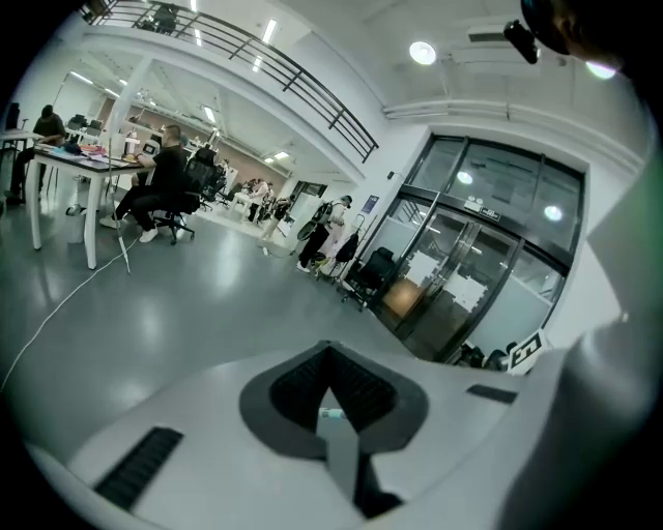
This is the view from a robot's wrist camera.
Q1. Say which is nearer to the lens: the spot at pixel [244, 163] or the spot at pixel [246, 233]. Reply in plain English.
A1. The spot at pixel [246, 233] is closer.

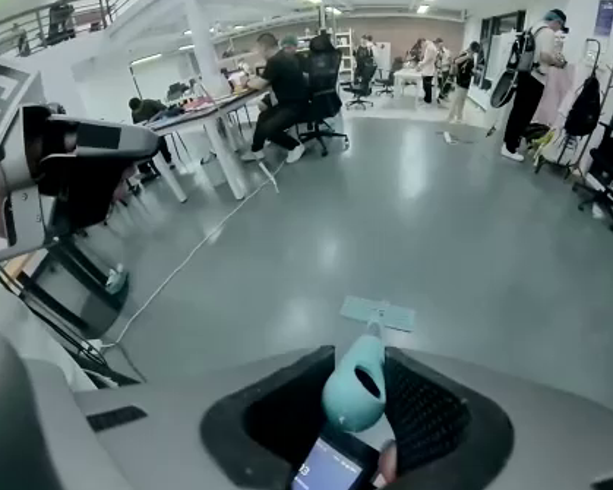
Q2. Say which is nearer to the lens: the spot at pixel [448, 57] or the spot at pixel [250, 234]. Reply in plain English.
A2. The spot at pixel [250, 234] is closer.

